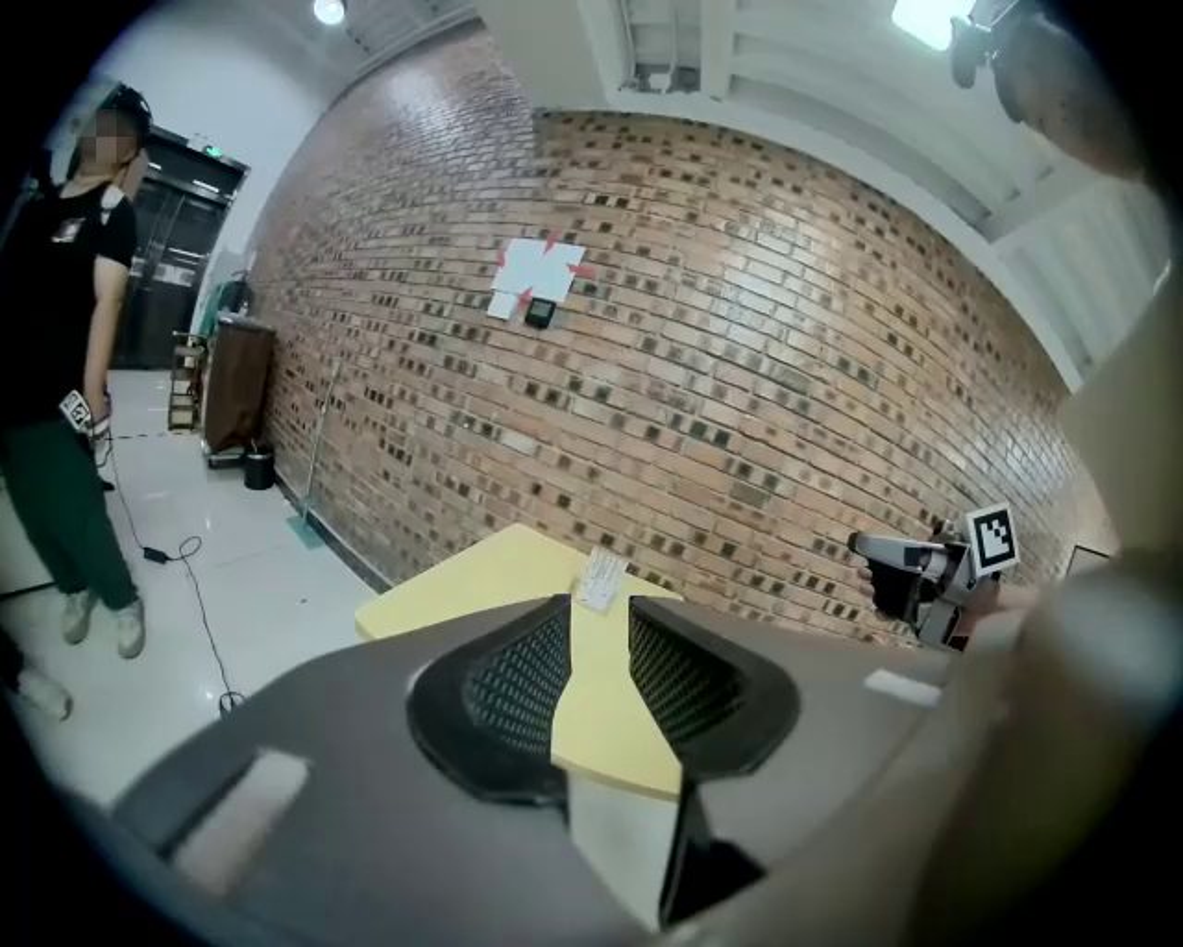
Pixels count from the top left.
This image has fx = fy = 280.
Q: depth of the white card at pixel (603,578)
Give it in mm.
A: The white card at pixel (603,578) sits about 630 millimetres away.
